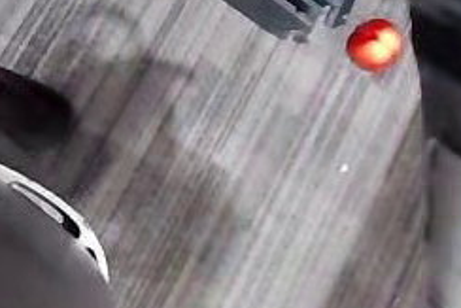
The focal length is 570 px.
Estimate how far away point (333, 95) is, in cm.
66.5
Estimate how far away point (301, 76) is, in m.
0.654
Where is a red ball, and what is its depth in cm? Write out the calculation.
Location: (376, 44)
Endpoints: (354, 59), (398, 30)
Apparent size = sqrt((398 - 354)**2 + (59 - 30)**2) = 53 px
Physical size ~ 5.8 cm
Distance from the camera = focal length * physical size / apparent size = 570 * 5.8 / 53 = 62.4 cm
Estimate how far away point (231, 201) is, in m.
0.622
